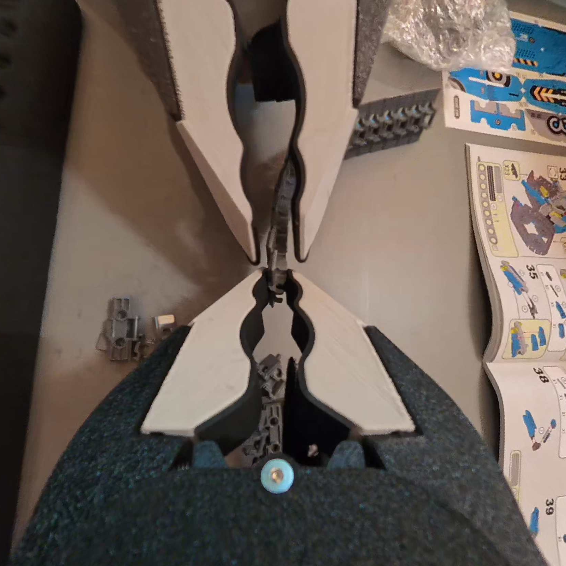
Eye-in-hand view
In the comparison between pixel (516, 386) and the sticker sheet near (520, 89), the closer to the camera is pixel (516, 386).
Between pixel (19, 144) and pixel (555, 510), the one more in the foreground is pixel (19, 144).
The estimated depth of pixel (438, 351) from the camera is 0.211 m.
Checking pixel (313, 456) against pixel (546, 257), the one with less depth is pixel (313, 456).
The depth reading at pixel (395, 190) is 0.227 m.
